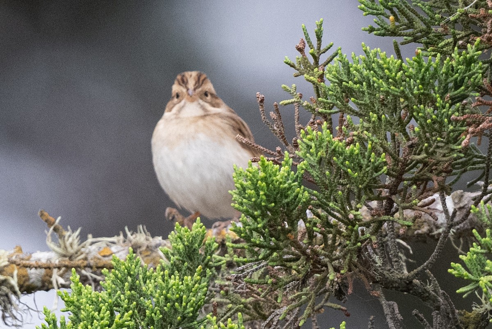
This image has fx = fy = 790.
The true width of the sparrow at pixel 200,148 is 4.7 centimeters.
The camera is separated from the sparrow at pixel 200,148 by 36.4 centimeters.
